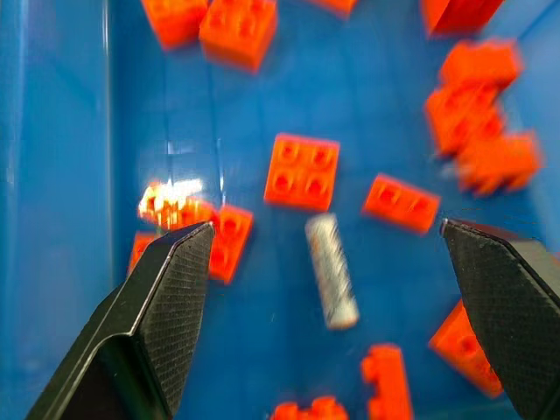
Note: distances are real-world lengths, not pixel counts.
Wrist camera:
est. distance pixel 337,336 to pixel 163,231: 9.2 cm.
foreground pick, pixel 337,336 vs pixel 246,64: Pixel 337,336.
depth of pixel 163,127: 17.7 cm.
camera range to pixel 523,364: 6.7 cm.
pixel 530,271-pixel 163,231 closer to camera: Pixel 530,271.
